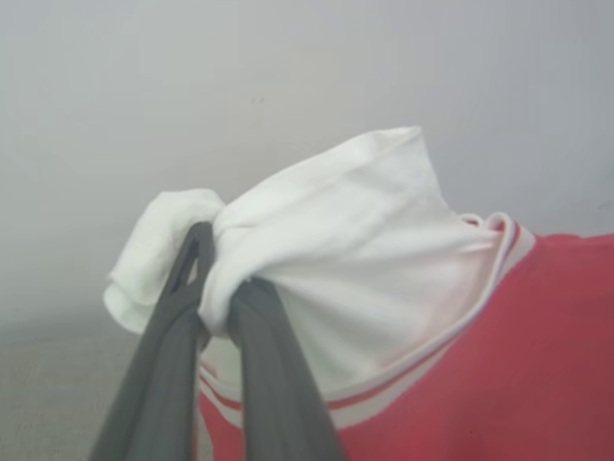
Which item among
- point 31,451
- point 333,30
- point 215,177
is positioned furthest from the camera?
point 215,177

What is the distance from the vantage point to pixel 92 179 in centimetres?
46.4

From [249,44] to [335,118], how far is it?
14.8 cm

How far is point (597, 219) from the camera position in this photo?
29.88 inches

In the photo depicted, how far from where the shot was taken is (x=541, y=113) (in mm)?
599

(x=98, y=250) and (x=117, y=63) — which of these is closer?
(x=117, y=63)

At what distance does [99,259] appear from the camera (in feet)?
1.744

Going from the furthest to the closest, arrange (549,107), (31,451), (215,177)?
(549,107) > (215,177) > (31,451)

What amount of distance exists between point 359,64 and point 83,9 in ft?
1.075

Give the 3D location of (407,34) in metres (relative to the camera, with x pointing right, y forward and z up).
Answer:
(0.122, 0.481, 0.240)

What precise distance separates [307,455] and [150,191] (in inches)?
19.45

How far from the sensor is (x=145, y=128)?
44.9 cm

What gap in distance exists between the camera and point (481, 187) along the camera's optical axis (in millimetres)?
644

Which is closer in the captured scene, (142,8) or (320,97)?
(142,8)

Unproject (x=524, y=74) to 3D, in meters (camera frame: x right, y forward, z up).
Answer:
(0.292, 0.556, 0.212)

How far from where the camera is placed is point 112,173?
1.532ft

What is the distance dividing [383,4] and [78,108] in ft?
1.257

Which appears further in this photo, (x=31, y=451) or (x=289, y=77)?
(x=289, y=77)

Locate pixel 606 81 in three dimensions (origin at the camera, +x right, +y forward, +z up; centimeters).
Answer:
(42.8, 60.0, 21.5)

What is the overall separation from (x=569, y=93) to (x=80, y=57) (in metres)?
0.660

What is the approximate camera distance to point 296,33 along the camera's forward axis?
0.442 metres

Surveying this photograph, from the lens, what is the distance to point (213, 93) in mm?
450

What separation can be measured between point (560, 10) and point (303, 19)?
33.9 centimetres
